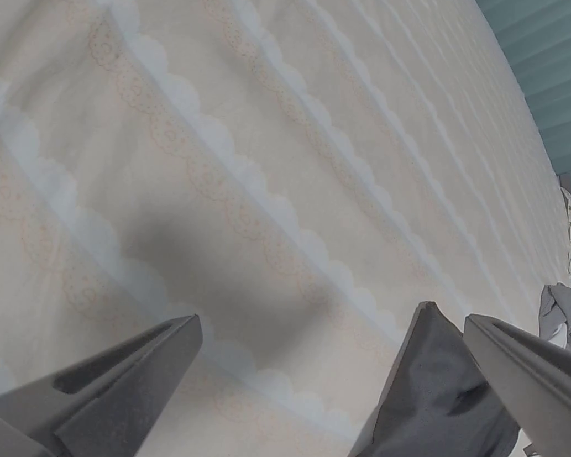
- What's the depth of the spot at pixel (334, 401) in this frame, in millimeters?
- 170 millimetres.
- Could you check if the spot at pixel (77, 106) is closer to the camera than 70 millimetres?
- No.
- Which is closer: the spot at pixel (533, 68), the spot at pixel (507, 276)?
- The spot at pixel (507, 276).
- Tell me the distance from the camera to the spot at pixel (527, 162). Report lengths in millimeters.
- 576 millimetres.
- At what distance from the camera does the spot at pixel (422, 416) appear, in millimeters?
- 189 millimetres.
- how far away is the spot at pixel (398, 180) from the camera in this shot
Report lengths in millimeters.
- 231 millimetres.
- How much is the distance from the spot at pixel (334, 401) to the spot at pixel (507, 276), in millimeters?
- 357 millimetres.
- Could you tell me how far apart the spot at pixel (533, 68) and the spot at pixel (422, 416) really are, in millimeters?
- 1567 millimetres.
